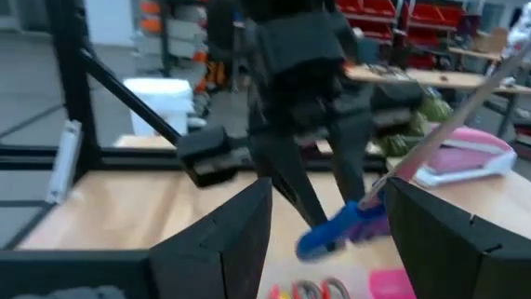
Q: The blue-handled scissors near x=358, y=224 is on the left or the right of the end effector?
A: right
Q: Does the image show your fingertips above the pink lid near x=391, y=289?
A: yes
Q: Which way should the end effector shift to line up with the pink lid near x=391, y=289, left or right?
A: right
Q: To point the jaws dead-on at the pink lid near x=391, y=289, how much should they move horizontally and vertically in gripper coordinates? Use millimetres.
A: 115 to the right, 280 down
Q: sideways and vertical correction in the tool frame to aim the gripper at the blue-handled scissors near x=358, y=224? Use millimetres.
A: 20 to the right, 41 down
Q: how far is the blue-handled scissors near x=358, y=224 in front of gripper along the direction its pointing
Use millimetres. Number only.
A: 33
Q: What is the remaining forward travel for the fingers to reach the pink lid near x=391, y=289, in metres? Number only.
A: 0.209
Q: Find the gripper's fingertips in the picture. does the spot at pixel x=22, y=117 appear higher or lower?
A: higher
